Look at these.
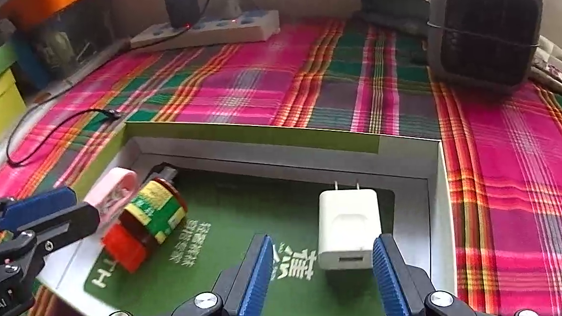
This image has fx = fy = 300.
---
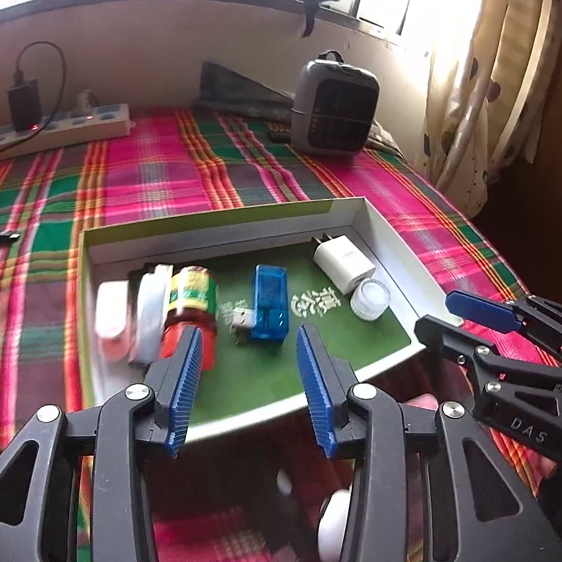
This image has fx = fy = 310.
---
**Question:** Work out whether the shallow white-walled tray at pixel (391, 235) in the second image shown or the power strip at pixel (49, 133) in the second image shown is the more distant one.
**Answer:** the power strip

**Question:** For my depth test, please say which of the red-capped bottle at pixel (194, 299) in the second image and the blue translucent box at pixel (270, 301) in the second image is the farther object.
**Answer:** the blue translucent box

